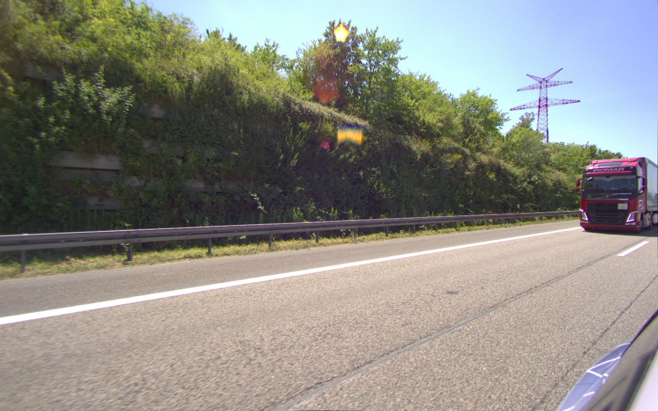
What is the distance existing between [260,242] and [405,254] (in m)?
5.13

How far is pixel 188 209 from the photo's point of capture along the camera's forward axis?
38.8 ft

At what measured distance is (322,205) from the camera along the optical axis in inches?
615

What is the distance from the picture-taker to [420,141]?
73.2 feet

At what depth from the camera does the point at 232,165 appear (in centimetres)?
1304

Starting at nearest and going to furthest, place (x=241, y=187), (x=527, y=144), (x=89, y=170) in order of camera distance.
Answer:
(x=89, y=170) → (x=241, y=187) → (x=527, y=144)

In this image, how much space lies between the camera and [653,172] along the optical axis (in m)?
18.7

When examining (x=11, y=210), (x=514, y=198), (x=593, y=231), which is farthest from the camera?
(x=514, y=198)

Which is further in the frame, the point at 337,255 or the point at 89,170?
the point at 89,170

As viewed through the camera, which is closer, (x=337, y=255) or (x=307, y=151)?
(x=337, y=255)

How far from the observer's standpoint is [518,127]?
4313 centimetres

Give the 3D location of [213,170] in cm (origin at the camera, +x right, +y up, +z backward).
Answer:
(-412, 113, -1265)

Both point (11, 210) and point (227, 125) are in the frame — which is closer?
point (11, 210)

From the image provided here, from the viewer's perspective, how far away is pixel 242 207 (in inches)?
516

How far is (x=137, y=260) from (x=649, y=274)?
37.1 ft

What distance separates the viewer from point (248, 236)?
12.2 metres

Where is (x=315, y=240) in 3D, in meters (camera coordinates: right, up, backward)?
(-0.34, -1.35, -12.10)

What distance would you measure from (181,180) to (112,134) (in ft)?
8.13

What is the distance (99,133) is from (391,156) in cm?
1420

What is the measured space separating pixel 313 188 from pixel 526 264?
30.9 ft

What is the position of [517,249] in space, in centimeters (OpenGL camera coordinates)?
(595, -143, -1048)

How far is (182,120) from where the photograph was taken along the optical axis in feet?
40.4

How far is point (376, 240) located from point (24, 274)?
9854mm
